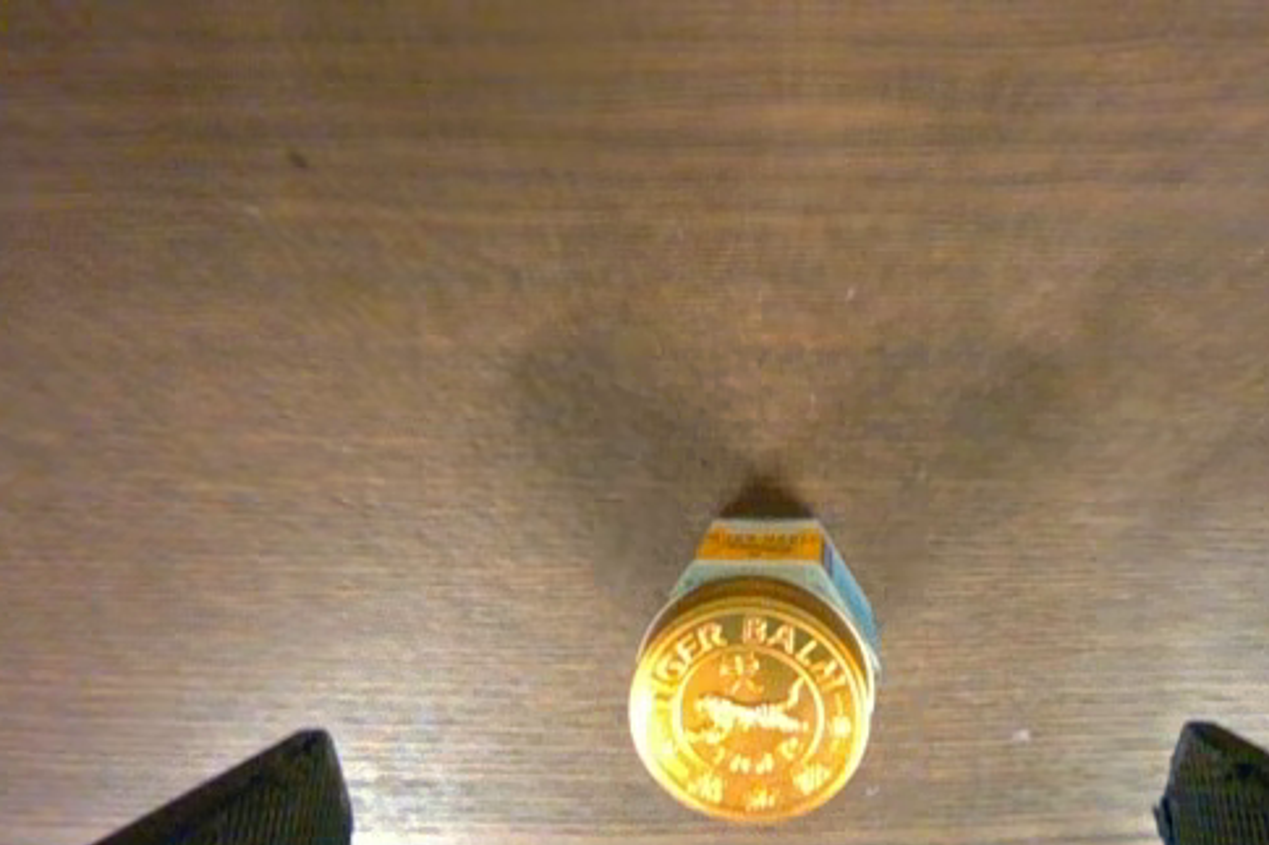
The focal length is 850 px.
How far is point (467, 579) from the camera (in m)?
0.196
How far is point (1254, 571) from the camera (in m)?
0.180
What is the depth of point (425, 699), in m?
0.203
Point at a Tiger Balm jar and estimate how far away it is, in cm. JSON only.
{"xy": [752, 694], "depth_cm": 13.8}
